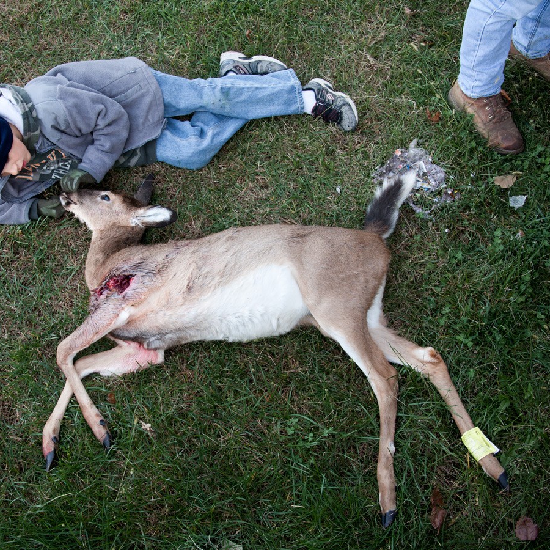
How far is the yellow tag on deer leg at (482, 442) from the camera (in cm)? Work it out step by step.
Edge pixels: (473, 427), (494, 453)
True size ≈ 22.0 cm
Size in the image = √((494 − 473)² + (453 − 427)²) = 33 px
Focal length ≈ 490 px
Distance = focal length × true size ÷ size in the image = 490 × 22.0 ÷ 33 = 326.7 cm
